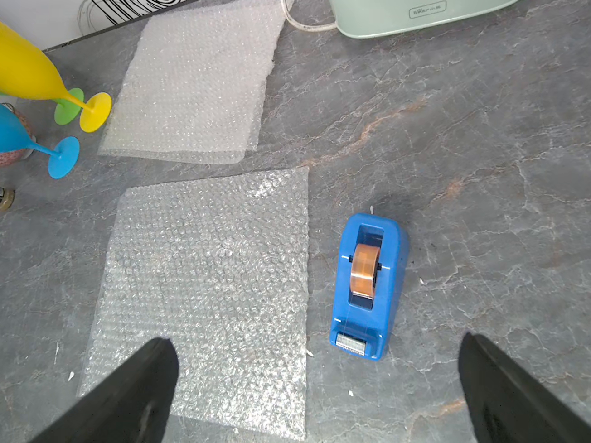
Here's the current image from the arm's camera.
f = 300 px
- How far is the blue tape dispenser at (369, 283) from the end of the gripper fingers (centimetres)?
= 17.1
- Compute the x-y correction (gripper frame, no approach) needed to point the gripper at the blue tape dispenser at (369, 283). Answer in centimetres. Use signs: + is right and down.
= 4.3, 10.2
